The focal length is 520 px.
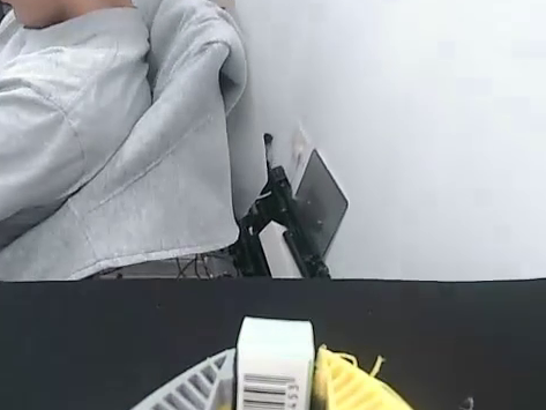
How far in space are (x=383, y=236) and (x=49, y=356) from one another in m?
0.789

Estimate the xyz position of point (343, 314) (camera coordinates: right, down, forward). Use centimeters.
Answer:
(7.9, 12.2, 58.0)

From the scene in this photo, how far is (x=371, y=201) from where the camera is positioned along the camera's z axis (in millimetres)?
1140

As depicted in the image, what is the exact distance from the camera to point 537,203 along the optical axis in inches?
30.39

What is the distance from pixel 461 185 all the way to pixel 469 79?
178 mm

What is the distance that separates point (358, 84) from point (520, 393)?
2.439ft

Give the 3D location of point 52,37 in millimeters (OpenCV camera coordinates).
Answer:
(-249, -189, 605)

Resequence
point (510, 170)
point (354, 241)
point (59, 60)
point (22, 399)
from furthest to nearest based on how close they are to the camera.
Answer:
point (354, 241) → point (510, 170) → point (59, 60) → point (22, 399)

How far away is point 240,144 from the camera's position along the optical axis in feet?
2.619

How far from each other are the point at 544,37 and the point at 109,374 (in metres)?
0.717

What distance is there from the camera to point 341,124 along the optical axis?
3.972ft

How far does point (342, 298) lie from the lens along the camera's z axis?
1.963 feet

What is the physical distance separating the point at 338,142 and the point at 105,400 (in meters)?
0.898

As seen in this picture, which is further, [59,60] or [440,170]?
[440,170]

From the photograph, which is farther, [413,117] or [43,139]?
[413,117]

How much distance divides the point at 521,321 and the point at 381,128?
53.7 centimetres

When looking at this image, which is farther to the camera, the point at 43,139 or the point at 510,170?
the point at 510,170

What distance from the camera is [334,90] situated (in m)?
1.221

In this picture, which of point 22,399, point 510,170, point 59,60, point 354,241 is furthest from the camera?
point 354,241

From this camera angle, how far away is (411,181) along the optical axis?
102.1cm

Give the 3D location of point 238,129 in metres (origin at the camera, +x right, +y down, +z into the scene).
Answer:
(-0.052, -0.112, 0.786)

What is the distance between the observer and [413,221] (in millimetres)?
1025

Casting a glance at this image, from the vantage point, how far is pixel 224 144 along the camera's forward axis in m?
0.688
